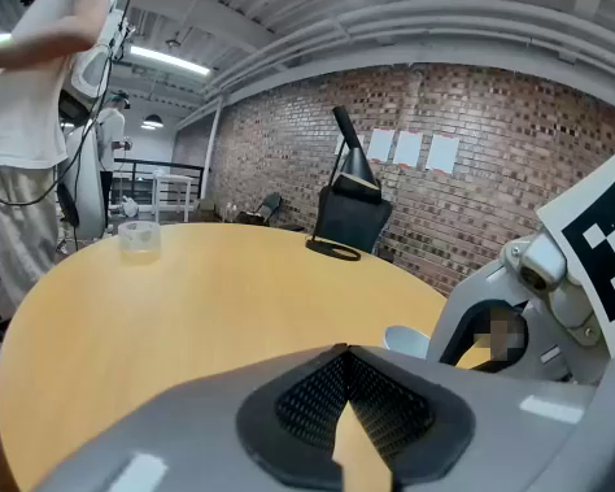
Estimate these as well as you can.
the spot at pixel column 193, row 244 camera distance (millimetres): 551
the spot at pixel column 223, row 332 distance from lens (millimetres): 261
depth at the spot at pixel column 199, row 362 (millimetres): 204
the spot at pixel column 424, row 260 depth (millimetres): 1383
